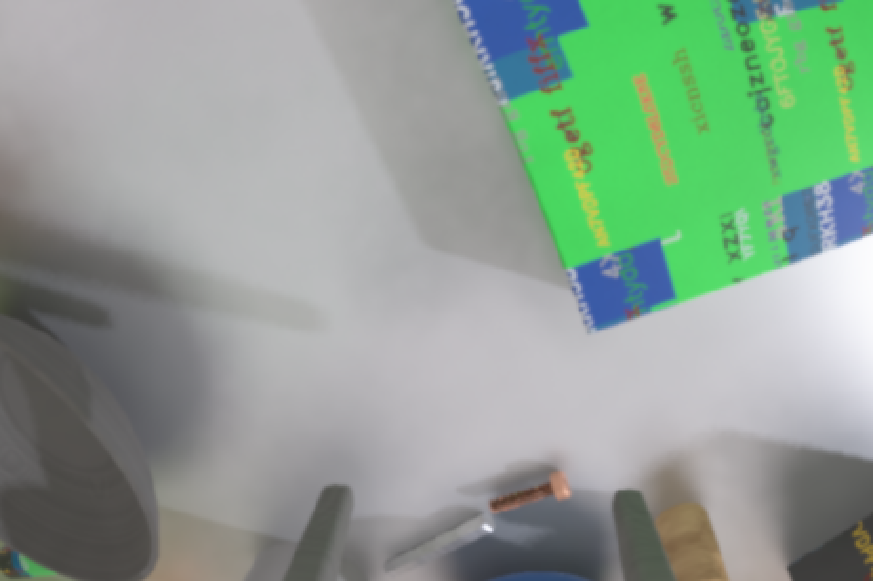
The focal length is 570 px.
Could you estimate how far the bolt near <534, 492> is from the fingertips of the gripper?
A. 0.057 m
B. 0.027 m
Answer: A. 0.057 m
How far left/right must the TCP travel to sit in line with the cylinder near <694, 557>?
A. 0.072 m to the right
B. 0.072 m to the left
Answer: A. 0.072 m to the right
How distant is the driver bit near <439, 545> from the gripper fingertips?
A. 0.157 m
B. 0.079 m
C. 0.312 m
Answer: B. 0.079 m
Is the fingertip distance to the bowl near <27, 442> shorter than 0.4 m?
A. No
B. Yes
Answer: B. Yes
